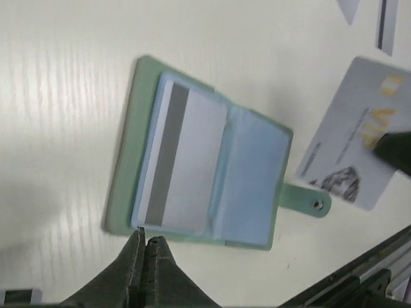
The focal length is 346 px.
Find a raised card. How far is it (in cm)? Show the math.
Pixel: (351, 133)
Opposite edges: (336, 195), (401, 68)
Apparent size = sqrt((401 - 336)**2 + (195 - 68)**2) = 143 px
True size ~ 8.3 cm
Distance from the camera = focal length * true size / apparent size = 346 * 8.3 / 143 = 20.1 cm
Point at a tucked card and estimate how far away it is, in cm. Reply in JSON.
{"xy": [187, 166], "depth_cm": 21.5}
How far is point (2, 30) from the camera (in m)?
0.149
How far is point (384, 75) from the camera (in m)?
0.205
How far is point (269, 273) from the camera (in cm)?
30.5
